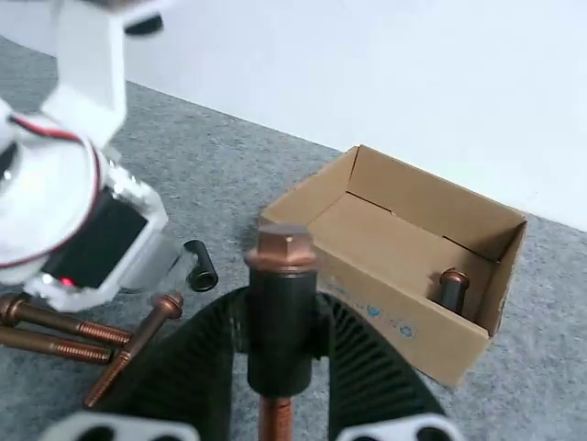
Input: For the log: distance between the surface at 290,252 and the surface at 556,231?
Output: Around 16 in.
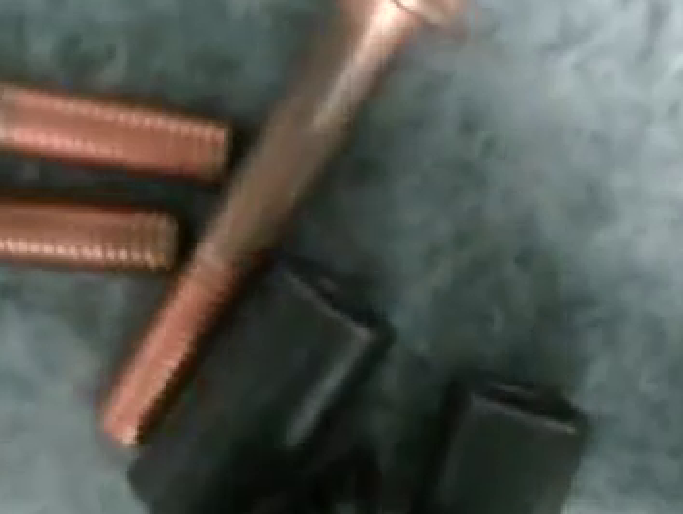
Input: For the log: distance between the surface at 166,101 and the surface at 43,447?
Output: Around 2 in.
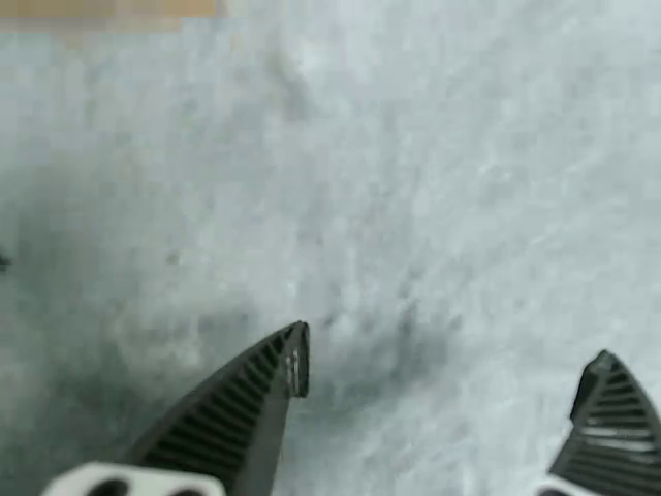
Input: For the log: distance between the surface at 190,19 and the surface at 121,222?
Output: Around 4 in.
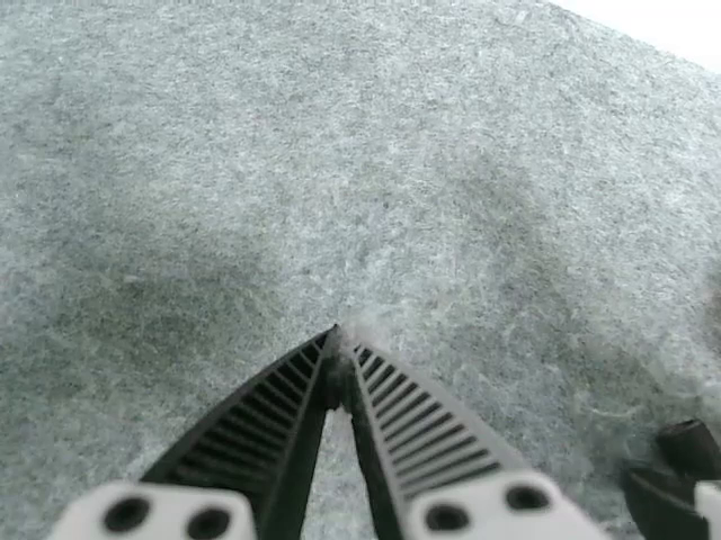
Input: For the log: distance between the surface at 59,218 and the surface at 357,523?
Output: Around 6 in.
